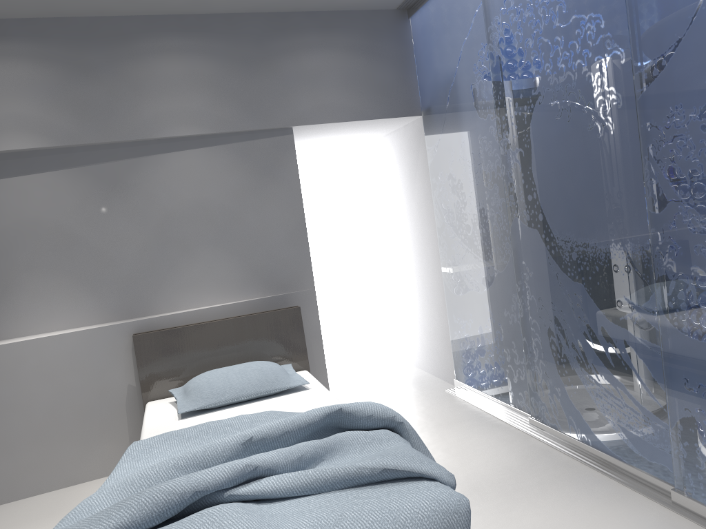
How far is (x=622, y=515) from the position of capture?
2.47 meters

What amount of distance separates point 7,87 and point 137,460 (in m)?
2.37

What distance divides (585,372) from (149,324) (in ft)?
8.24

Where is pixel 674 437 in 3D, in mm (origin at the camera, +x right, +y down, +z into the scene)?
(1273, 683, 2420)

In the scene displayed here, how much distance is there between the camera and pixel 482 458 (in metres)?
3.20

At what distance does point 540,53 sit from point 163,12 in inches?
90.5

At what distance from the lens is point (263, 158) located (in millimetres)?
4057

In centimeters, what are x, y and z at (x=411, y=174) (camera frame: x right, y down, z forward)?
(45, -70, 475)

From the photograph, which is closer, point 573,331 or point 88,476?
point 573,331

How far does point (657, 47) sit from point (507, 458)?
205 cm

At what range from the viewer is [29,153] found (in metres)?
3.66

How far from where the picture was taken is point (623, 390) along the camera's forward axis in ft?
8.87

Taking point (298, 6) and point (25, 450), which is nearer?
point (25, 450)

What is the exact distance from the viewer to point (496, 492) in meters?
2.81

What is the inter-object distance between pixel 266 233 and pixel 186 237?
0.52 m

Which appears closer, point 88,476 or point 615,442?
point 615,442

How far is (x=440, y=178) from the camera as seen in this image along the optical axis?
420 cm

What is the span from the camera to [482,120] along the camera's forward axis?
11.7 ft

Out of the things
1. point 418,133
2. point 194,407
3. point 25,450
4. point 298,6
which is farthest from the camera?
point 418,133

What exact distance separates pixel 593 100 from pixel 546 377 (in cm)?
147

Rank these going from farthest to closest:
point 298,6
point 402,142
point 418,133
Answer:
1. point 402,142
2. point 418,133
3. point 298,6

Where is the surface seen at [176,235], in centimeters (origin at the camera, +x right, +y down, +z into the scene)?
(-113, -18, 391)

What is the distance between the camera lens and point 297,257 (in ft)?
13.6
